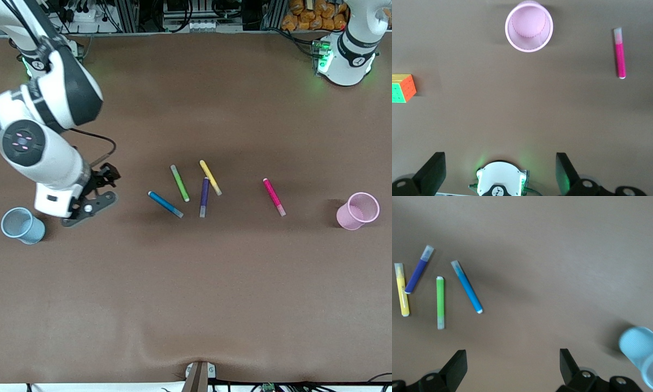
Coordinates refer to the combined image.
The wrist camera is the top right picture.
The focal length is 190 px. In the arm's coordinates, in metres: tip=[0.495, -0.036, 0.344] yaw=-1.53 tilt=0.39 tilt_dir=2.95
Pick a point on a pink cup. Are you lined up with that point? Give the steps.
Pink cup: at (529, 26)
Going straight down, the gripper lands at: (520, 55)
Error right in the image ≈ 0.022 m
Error up in the image ≈ 0.072 m
Image right, in the arm's axes = (cos(yaw), sin(yaw)) = (cos(-1.53), sin(-1.53)) = (0.041, -0.999)
Image up, in the arm's axes = (-sin(yaw), cos(yaw)) = (0.999, 0.041)
Move = error right × image right + error up × image up = 0.022 × (0.041, -0.999) + 0.072 × (0.999, 0.041) = (0.073, -0.019) m
Goal = tip + move = (0.495, -0.036) + (0.073, -0.019) = (0.568, -0.055) m
Distance to move = √(0.073² + (-0.019)²) = 0.075 m
Lined up (within 0.02 m)? 0.075 ≥ 0.02, so no
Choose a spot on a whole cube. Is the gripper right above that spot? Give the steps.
Whole cube: at (397, 87)
Going straight down, the gripper lands at: (520, 55)
Error right in the image ≈ -0.317 m
Error up in the image ≈ -0.068 m
Image right, in the arm's axes = (cos(yaw), sin(yaw)) = (cos(-1.53), sin(-1.53)) = (0.041, -0.999)
Image up, in the arm's axes = (-sin(yaw), cos(yaw)) = (0.999, 0.041)
Move = error right × image right + error up × image up = -0.317 × (0.041, -0.999) + (-0.068) × (0.999, 0.041) = (-0.081, 0.314) m
Goal = tip + move = (0.495, -0.036) + (-0.081, 0.314) = (0.414, 0.278) m
Distance to move = √((-0.081)² + 0.314²) = 0.324 m
Lined up (within 0.02 m)? 0.324 ≥ 0.02, so no
